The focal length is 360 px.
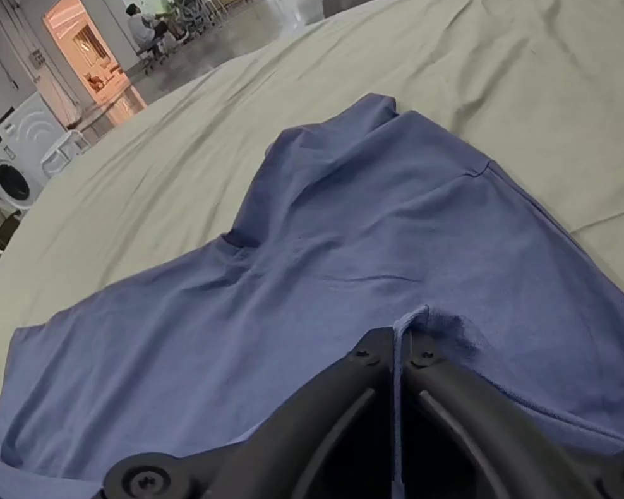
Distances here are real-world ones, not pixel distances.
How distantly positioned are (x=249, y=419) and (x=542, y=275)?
183 millimetres

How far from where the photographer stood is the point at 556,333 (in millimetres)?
142

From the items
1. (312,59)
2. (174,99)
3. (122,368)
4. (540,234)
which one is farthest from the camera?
(174,99)

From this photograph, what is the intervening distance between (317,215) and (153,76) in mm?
6176

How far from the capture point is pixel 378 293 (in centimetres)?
20.4

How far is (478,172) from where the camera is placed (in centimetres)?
21.8

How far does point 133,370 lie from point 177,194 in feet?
0.757

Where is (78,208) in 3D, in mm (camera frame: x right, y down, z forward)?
(-478, -58, 641)

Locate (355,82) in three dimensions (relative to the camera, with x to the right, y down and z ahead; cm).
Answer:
(4.8, -20.2, 40.2)

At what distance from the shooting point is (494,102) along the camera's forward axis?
0.263 m

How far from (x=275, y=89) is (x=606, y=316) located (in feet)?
1.695

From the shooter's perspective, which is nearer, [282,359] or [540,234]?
[540,234]

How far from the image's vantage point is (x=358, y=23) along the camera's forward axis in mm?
581

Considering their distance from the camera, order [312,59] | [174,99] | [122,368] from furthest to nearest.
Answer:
[174,99]
[312,59]
[122,368]

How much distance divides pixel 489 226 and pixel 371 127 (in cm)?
14.1

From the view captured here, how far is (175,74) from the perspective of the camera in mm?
4302

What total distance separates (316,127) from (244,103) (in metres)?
0.260

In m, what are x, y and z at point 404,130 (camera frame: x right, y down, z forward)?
(0.071, -0.093, 0.264)

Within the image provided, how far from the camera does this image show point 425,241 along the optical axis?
20.9cm

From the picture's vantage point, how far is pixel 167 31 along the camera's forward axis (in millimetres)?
5419

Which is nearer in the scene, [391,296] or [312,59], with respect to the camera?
[391,296]

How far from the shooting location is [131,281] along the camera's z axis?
354 millimetres

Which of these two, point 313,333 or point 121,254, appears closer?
point 313,333
